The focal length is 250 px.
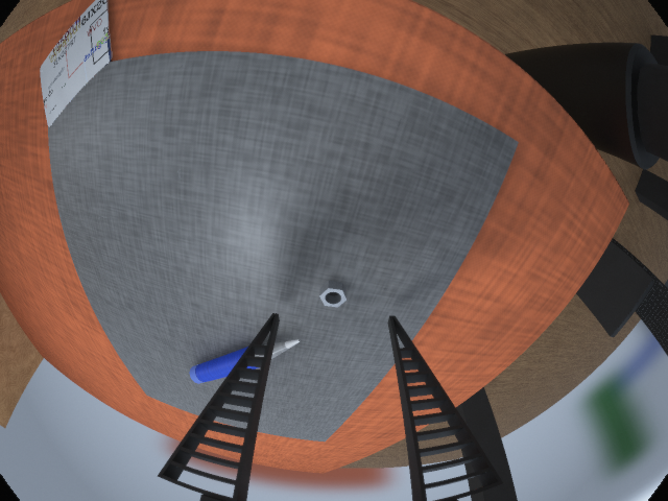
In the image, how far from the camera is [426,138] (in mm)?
94

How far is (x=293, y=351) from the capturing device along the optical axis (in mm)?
169

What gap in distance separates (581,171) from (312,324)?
0.201 m

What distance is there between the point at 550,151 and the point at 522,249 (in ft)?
0.205

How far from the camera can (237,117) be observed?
0.090 meters

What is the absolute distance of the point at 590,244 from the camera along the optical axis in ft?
0.396

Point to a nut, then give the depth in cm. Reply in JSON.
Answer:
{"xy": [333, 299], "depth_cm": 13.7}

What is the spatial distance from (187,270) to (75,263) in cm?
13.8

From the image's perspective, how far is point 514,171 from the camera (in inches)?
3.95

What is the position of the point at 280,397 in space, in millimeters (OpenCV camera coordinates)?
(-53, 145, 214)

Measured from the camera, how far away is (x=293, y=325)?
154mm

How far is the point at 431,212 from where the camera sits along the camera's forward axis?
0.368ft

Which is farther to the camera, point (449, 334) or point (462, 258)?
point (449, 334)

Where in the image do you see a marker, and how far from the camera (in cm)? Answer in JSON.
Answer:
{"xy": [229, 361], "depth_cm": 16.0}

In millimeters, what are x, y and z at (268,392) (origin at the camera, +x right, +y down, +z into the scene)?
(-63, 138, 210)

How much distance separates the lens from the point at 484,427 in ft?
3.176

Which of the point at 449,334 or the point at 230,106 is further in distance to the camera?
the point at 449,334

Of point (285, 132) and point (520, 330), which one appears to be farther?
point (520, 330)
